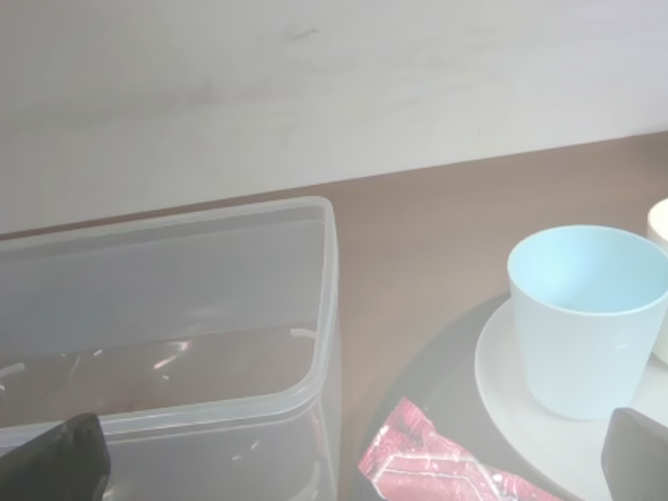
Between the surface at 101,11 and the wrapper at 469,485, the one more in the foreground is the wrapper at 469,485.
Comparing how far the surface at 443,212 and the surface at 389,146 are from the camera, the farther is the surface at 389,146.
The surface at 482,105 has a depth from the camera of 58 centimetres.
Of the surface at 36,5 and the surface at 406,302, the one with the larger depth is the surface at 36,5.
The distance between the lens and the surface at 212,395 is 35 centimetres.
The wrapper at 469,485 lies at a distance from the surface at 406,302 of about 18 centimetres.
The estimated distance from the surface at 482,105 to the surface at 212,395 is 43 centimetres.
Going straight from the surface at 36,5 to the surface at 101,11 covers 6 centimetres.
